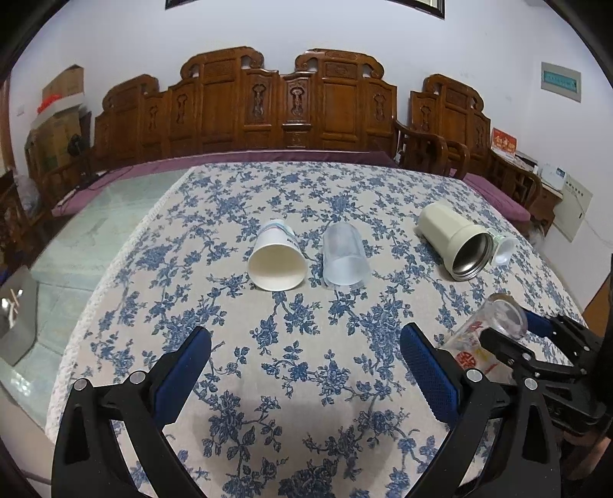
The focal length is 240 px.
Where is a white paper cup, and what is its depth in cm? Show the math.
Location: (276, 260)
Edge pixels: (247, 270), (298, 247)
Size in pixels = sqrt((298 - 247)^2 + (270 - 247)^2) = 56 px
True size: about 6.6 cm
Depth = focal length * true size / size in pixels = 240 * 6.6 / 56 = 28.3 cm
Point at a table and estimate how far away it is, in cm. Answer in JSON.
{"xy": [268, 199], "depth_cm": 48.7}
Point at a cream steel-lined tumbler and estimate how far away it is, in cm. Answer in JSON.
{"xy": [456, 239], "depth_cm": 29.2}
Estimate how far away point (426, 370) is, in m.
0.08
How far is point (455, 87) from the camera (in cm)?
100.8
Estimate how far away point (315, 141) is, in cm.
123.7
